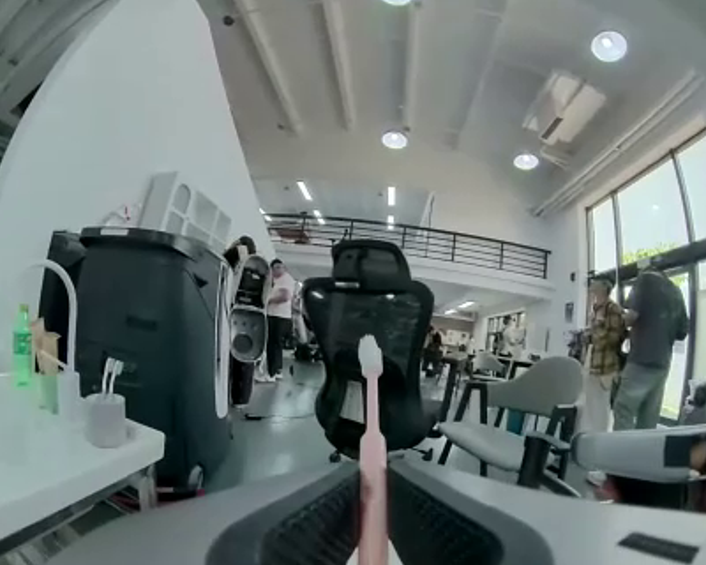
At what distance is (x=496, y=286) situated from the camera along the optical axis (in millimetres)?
5836

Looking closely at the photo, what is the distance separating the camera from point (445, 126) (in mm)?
5918

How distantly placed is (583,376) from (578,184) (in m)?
5.852

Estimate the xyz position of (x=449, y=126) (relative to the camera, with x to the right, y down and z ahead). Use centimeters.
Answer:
(220.6, -381.4, 587.3)

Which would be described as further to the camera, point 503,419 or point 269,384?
point 269,384

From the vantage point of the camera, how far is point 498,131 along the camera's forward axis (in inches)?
211.23

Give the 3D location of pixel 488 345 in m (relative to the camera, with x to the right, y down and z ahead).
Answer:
(3.513, 1.551, 6.249)

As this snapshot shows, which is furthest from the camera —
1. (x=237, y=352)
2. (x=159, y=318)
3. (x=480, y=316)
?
(x=480, y=316)

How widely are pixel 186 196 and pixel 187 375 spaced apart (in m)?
1.930

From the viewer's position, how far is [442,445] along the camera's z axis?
1066mm

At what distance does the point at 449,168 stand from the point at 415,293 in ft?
22.100

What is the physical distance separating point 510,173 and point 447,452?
23.697 feet

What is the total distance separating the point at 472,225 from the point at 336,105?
444.7 centimetres

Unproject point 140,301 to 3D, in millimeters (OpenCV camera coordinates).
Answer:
(-755, 38, 820)

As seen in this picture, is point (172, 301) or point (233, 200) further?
point (233, 200)

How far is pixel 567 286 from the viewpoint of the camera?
4.875 meters

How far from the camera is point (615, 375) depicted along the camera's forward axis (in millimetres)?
1555

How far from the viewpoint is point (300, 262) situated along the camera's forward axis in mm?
6492

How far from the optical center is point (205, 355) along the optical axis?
1028mm

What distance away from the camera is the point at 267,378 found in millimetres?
3260

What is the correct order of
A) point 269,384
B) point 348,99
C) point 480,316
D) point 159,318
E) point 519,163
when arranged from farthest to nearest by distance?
point 480,316
point 348,99
point 519,163
point 269,384
point 159,318

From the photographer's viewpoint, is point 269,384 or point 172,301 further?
point 269,384

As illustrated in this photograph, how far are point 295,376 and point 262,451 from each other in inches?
93.18
